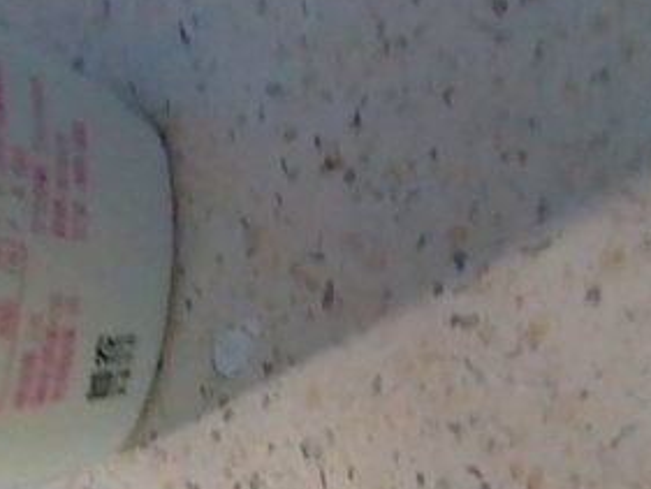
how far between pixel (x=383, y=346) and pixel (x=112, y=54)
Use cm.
7.7
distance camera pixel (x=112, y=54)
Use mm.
166
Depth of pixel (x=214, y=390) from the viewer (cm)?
14.1
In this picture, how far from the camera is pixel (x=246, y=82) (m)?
0.146
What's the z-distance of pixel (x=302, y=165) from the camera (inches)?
5.4
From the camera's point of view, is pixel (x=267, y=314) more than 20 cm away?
no
